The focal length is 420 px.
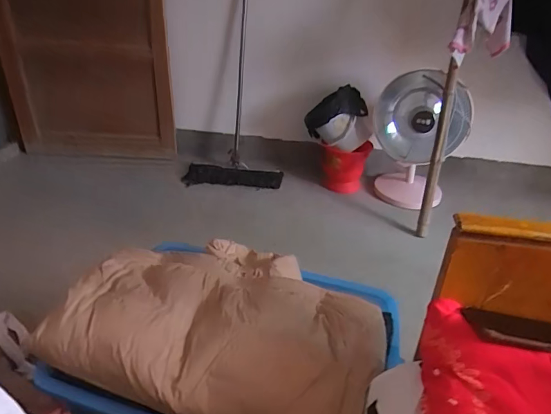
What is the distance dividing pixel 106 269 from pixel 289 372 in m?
0.404

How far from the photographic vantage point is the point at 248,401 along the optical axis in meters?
0.634

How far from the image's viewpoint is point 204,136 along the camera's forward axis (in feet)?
7.360

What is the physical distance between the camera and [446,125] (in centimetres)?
157.6

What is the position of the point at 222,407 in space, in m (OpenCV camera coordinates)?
(-0.078, 0.298, 0.630)

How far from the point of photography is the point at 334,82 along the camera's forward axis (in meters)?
2.186

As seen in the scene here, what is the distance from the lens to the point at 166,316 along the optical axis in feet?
2.284

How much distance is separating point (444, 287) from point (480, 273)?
0.166 ft

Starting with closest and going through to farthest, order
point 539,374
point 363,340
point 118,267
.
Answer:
1. point 539,374
2. point 363,340
3. point 118,267

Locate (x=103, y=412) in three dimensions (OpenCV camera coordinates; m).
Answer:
(-0.265, 0.318, 0.657)

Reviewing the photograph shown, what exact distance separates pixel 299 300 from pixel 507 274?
13.80 inches

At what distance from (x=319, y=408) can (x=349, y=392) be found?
0.052 m

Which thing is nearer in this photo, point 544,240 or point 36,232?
point 544,240

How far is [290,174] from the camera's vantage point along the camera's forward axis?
215.6 centimetres

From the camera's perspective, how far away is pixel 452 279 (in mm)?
563

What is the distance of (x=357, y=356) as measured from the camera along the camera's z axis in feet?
2.281

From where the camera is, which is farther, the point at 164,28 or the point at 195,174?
the point at 195,174

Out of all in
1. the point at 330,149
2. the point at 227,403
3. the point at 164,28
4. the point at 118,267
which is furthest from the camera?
the point at 330,149

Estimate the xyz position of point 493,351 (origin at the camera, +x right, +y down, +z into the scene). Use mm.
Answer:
(264, 174, 503)

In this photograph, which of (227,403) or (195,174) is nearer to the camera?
(227,403)

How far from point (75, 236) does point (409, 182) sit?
5.279 ft

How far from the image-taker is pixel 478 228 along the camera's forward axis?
0.519m

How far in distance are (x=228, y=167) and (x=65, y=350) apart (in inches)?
63.39
